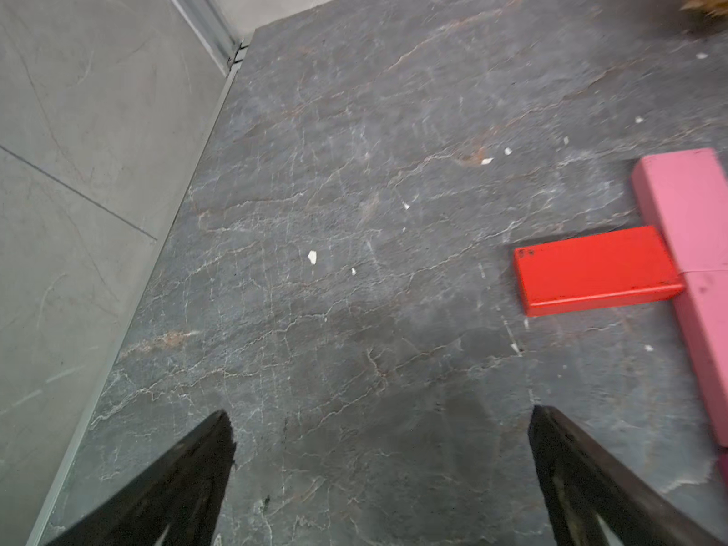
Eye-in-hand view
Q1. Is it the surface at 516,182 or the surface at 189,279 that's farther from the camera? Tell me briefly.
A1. The surface at 189,279.

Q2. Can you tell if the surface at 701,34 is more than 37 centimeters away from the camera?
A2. No.

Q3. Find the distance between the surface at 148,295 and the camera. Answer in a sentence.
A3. Its depth is about 25.3 centimeters.

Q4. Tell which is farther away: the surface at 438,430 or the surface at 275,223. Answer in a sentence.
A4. The more distant is the surface at 275,223.

